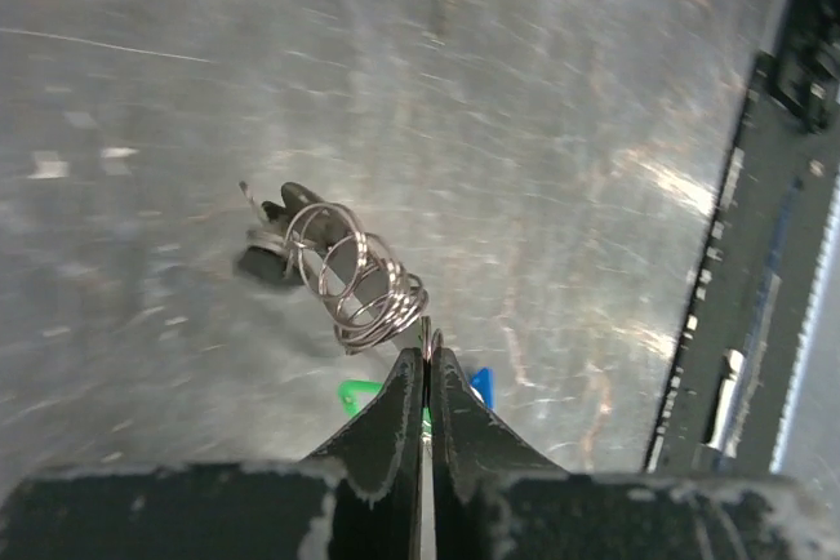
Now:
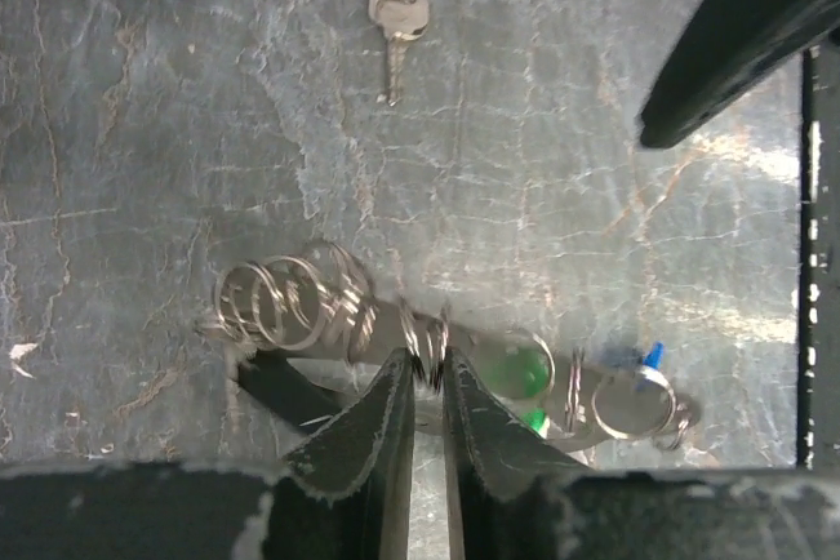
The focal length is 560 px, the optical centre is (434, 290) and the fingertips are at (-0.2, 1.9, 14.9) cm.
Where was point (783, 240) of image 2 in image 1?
[694, 231]
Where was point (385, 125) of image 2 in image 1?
[427, 56]
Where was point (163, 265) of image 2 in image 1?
[238, 116]
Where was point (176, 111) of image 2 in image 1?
out of view
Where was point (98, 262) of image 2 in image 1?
[191, 100]
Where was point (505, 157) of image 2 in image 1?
[510, 108]
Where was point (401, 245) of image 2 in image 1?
[417, 151]
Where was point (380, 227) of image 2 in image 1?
[404, 135]
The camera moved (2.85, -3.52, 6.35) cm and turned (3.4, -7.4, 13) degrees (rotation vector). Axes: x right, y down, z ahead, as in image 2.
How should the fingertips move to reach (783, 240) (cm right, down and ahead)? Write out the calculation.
Same point in image 1: (694, 231)
Lens distortion: small
Without the rotation = (694, 231) rotated by (-3.4, 7.4, -13) degrees = (767, 192)
Shift in y = 192 - 240 = -48 px
Pixels from centre = 192 - 290 = -98 px
Depth = (focal length * move down - pixels from centre * move ahead) / shift = (560 * (-3.52) - (-98) * 6.35) / (-48) = (-1971.2 - (-622.3)) / (-48) = -1348.9 / (-48) = 28.1 cm
Right of the camera: about 17.7 cm
Down from the camera: about -2.5 cm
From the fingertips = (right, down, depth) - fingertips = (17.7, -2.5, 28.1) - (-0.2, 1.9, 14.9) = (17.9, -4.4, 13.2) cm
Between the fingers? no
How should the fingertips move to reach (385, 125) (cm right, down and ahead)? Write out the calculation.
Same point in image 1: (427, 56)
Lens distortion: small
Without the rotation = (427, 56) rotated by (-3.4, 7.4, -13) degrees = (451, 93)
Shift in x = 451 - 385 = 66 px
Pixels from centre = 451 - 434 = 17 px
Depth = (focal length * move right - pixels from centre * move ahead) / shift = (560 * 2.85 - 17 * 6.35) / 66 = (1596 - 107.95) / 66 = 1488.05 / 66 = 22.5 cm
Right of the camera = (x - centre x) * depth / focal length = (385 - 434) * 22.5 / 560 = -2.0 cm
Down from the camera = (y - centre y) * depth / focal length = (125 - 290) * 22.5 / 560 = -6.6 cm
From the fingertips = (right, down, depth) - fingertips = (-2.0, -6.6, 22.5) - (-0.2, 1.9, 14.9) = (-1.8, -8.5, 7.6) cm
Between the fingers? no
